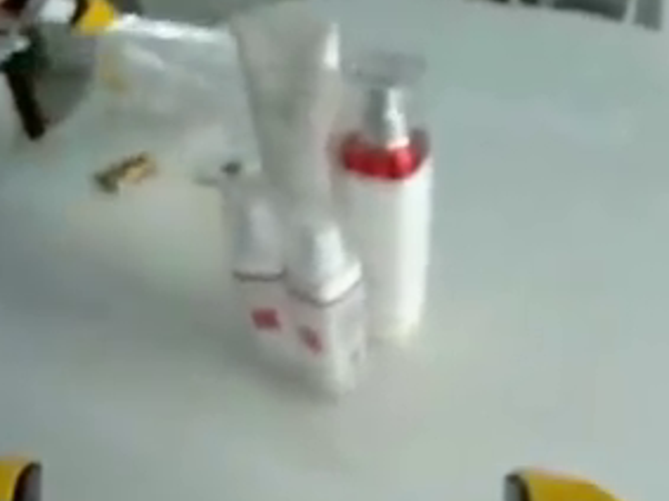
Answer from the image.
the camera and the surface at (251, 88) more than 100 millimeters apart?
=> Yes.
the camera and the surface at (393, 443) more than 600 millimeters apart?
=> No.
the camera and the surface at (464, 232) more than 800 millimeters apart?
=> No.
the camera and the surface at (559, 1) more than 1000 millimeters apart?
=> Yes.
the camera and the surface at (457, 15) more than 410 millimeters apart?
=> Yes.
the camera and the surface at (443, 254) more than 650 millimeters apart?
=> No.
